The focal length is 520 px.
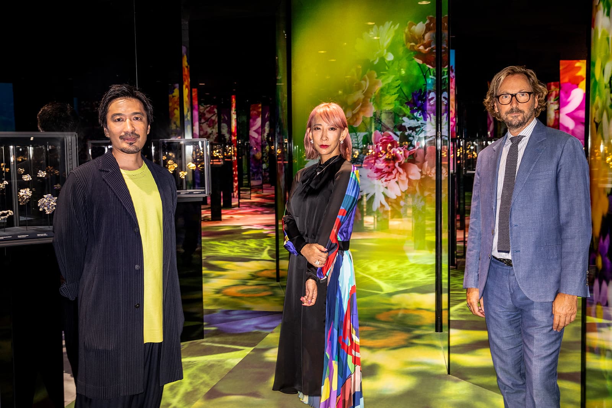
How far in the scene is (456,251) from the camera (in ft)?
18.1

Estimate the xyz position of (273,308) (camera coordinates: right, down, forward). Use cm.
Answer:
(-31, 101, 502)

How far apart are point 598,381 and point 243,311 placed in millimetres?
3274

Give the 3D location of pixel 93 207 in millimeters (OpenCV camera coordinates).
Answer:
(-769, 11, 1866)

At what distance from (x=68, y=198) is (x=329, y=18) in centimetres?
324

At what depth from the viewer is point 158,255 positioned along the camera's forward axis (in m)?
2.00

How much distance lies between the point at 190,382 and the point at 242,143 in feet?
37.8

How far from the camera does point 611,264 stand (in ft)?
6.97

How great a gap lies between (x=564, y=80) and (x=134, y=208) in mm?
2717

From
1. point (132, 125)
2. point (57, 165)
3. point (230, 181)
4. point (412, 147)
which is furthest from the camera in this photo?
point (230, 181)

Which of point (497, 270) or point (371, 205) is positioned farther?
point (371, 205)

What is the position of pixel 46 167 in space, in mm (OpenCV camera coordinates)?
(-1370, -192, 2725)

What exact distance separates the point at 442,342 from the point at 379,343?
1.57 feet

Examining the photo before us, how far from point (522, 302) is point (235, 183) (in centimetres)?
1185

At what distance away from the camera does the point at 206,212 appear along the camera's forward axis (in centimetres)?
1316

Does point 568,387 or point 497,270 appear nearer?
point 497,270

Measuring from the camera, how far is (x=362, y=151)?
14.2 ft

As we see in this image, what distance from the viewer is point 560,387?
9.86ft

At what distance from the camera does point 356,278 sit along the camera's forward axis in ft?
14.4

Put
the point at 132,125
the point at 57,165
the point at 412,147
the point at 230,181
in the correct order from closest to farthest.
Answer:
the point at 132,125, the point at 57,165, the point at 412,147, the point at 230,181

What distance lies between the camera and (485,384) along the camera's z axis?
3.13m

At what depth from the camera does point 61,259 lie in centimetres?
190
